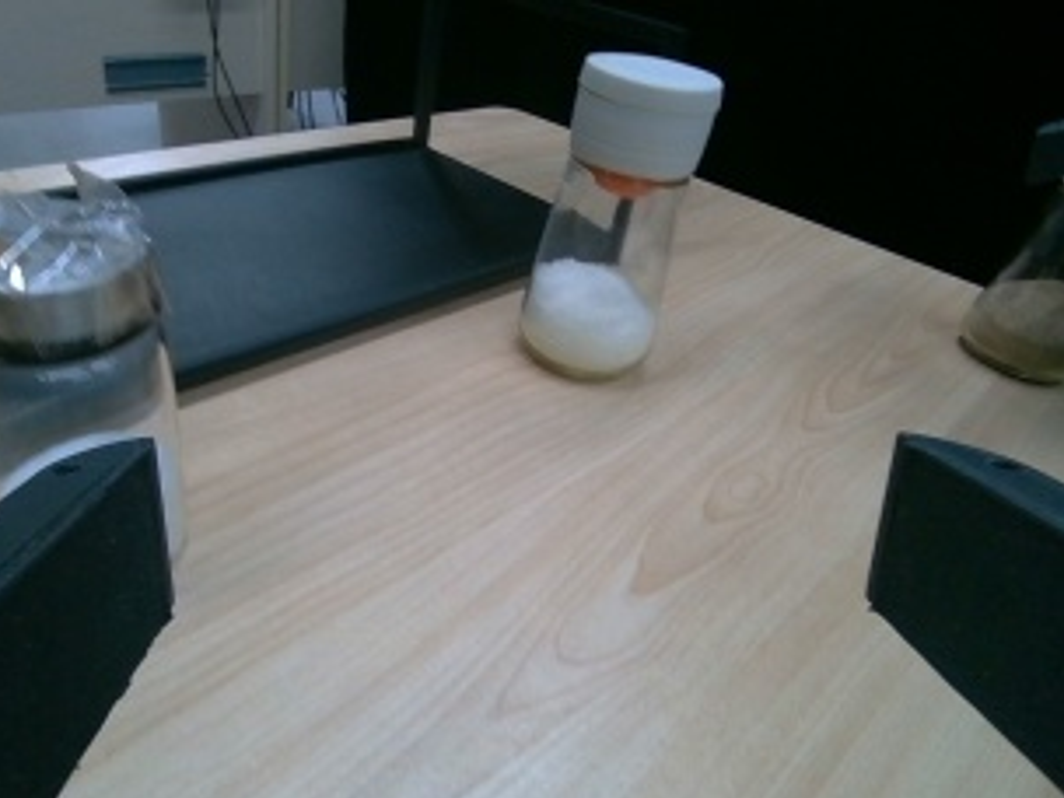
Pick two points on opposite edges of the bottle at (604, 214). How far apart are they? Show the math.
Actual size ≈ 5.1 cm
Opposite edges: (555, 202), (674, 232)
Size in the image = √((674 − 555)² + (232 − 202)²) = 123 px
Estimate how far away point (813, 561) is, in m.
0.287
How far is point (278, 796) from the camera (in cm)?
18.3
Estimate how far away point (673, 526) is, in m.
0.293
